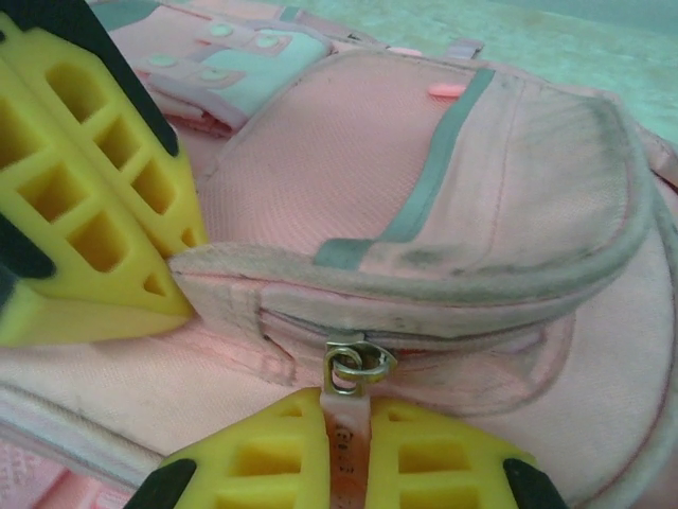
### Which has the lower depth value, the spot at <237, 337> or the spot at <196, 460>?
The spot at <196, 460> is nearer.

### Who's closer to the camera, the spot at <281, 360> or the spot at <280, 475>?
Going with the spot at <280, 475>.

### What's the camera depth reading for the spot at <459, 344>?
The camera is 0.087 m from the spot at <459, 344>.

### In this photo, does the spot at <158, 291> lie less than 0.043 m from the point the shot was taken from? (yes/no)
no

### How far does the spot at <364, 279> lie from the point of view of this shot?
Maybe 0.081 m.

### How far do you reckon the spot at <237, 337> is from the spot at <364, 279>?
My estimate is 0.040 m.

